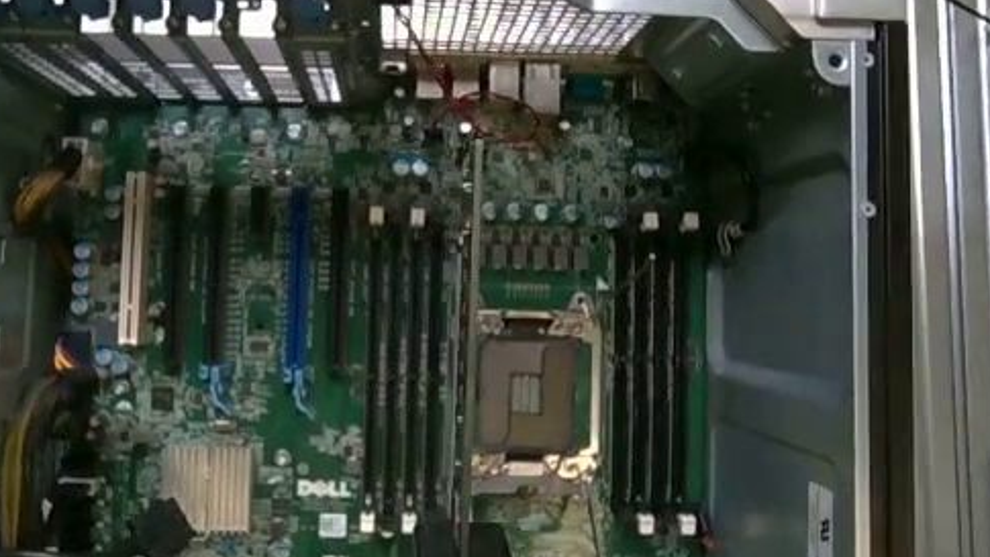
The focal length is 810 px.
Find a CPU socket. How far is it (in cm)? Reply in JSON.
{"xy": [541, 358], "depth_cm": 40.5}
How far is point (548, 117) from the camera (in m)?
0.395
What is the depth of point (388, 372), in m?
0.404
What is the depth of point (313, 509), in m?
0.401
